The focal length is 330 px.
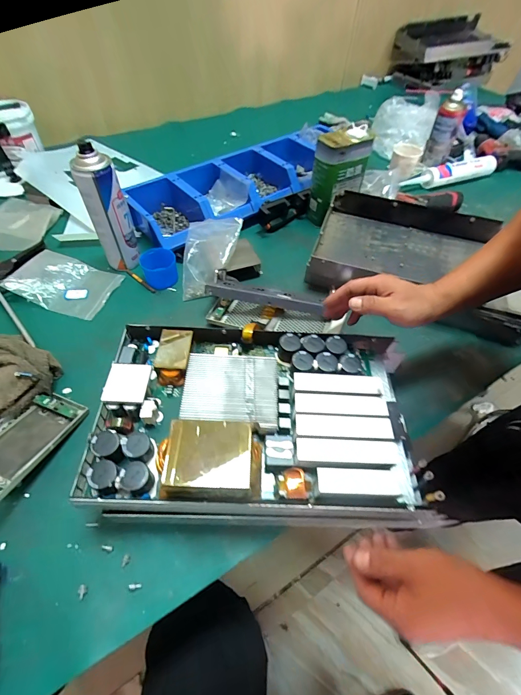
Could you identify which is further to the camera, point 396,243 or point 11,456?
point 396,243

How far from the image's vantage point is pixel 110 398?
38.0cm

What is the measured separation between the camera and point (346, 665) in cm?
89.6

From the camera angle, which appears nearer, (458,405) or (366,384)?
(366,384)

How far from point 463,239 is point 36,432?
0.826 m

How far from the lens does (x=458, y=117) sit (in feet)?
2.854

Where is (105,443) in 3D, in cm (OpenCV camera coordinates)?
(-16.6, 10.3, 35.5)

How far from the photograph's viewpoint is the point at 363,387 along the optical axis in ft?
1.352

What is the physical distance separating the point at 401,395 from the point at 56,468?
501mm

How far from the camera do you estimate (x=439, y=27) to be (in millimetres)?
1462

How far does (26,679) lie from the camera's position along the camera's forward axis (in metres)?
0.303

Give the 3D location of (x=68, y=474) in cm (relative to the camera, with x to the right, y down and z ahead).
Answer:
(-24.8, 16.4, 42.8)

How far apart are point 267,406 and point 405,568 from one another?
0.198m

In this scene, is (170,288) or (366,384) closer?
(366,384)

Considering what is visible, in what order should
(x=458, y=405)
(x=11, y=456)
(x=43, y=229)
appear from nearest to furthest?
(x=11, y=456), (x=458, y=405), (x=43, y=229)

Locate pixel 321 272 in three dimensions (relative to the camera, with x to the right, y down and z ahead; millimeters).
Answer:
(117, -143, 632)

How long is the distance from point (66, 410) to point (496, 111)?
1.676 m

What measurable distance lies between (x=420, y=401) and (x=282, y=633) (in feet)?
2.772

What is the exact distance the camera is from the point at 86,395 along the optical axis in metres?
0.500

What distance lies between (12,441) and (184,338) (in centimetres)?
25.8

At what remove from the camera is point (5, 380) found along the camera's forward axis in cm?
44.8

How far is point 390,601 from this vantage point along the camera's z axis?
0.953ft

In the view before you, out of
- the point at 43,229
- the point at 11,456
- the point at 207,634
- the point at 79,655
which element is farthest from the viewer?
the point at 43,229
